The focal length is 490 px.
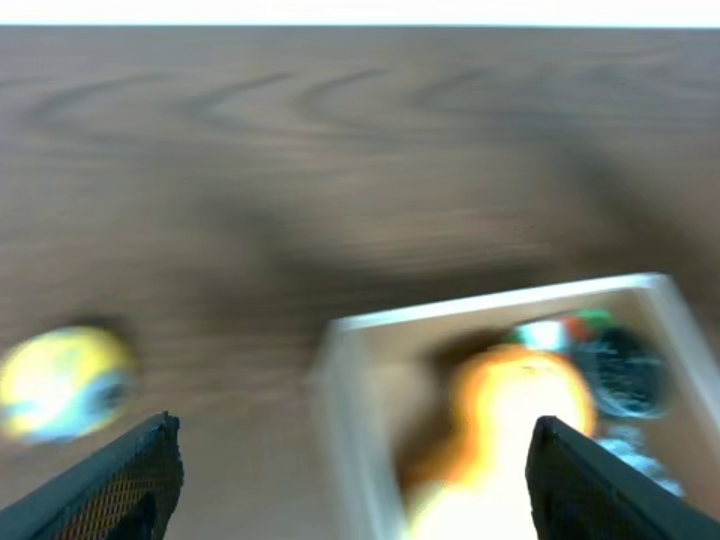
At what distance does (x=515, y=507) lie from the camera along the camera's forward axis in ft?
0.770

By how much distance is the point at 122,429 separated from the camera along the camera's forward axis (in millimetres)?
274

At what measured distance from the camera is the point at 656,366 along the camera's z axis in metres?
0.268

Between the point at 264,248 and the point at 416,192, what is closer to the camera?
the point at 264,248

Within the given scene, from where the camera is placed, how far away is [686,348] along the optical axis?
261 mm

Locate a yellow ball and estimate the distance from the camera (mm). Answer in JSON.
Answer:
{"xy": [60, 384], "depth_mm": 227}

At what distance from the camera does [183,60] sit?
40.6cm

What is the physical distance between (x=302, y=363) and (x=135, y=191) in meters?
0.172

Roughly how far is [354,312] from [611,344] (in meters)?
0.159

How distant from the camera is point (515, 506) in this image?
235 millimetres

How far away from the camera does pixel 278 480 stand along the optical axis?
0.924ft

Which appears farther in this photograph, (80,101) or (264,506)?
(80,101)

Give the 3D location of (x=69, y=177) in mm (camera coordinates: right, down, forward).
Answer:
(-204, -65, 336)

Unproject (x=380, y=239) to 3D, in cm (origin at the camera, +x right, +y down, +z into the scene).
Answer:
(1.5, -2.3, 37.2)

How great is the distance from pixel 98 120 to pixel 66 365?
0.701 feet

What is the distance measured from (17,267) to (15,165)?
0.081 meters

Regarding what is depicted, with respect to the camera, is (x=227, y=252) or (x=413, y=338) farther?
(x=227, y=252)

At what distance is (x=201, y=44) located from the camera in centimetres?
41.9
